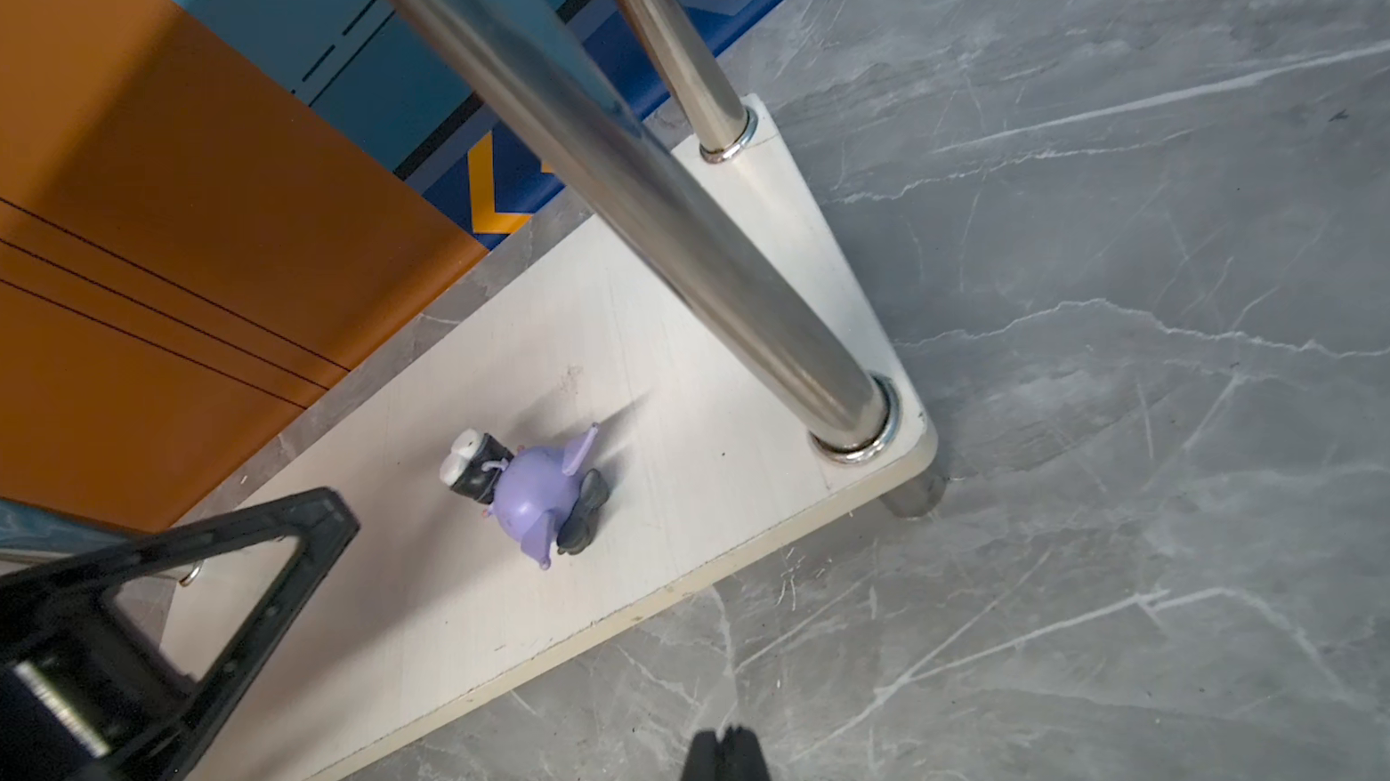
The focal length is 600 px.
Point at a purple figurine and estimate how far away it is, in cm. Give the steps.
Position in the image: (538, 492)
Edges: (474, 500), (609, 495)
Apparent span = sqrt((609 - 474)^2 + (500 - 495)^2) = 135 px
Physical span ≈ 5.0 cm
Depth = focal length * physical span / apparent span = 600 * 5.0 / 135 = 22.2 cm
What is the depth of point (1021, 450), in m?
0.227
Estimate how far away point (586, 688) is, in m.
0.290
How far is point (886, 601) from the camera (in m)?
0.232
